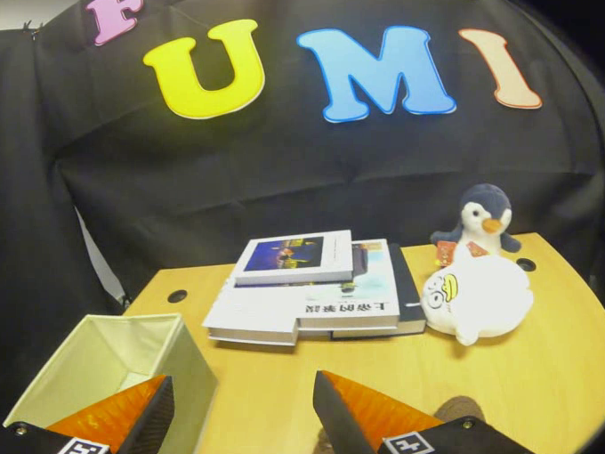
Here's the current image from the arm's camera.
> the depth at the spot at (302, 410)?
approx. 0.331 m
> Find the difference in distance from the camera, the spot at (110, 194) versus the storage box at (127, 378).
approx. 0.421 m
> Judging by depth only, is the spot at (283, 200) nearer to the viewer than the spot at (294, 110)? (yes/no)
no
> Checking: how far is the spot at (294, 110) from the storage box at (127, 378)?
approx. 0.771 m
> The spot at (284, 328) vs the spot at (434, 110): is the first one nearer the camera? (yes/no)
yes
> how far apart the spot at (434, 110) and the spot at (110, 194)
approx. 0.998 m
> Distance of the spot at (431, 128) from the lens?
approx. 0.648 m
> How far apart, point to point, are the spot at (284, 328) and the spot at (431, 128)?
approx. 0.627 m
